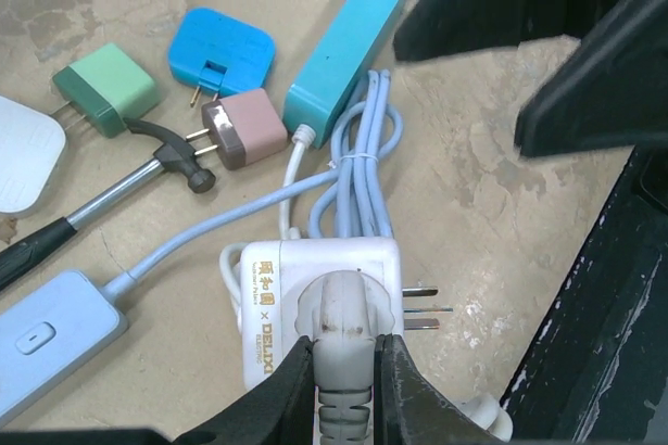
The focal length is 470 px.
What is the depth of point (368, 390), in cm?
10.2
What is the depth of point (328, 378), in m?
0.110
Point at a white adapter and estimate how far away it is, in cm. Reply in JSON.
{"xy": [9, 363], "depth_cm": 23.9}
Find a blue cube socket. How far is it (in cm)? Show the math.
Location: (221, 51)
Endpoints: (175, 37), (267, 75)
Apparent size = sqrt((267 - 175)^2 + (75 - 37)^2) = 100 px
Real size: about 6.5 cm
Depth = focal length * real size / apparent size = 470 * 6.5 / 100 = 30.6 cm
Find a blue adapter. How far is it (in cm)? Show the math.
Location: (364, 22)
Endpoints: (316, 48), (361, 74)
Apparent size = sqrt((361 - 316)^2 + (74 - 48)^2) = 52 px
Real size: about 3.5 cm
Depth = focal length * real size / apparent size = 470 * 3.5 / 52 = 31.6 cm
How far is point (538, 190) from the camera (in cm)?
38.6
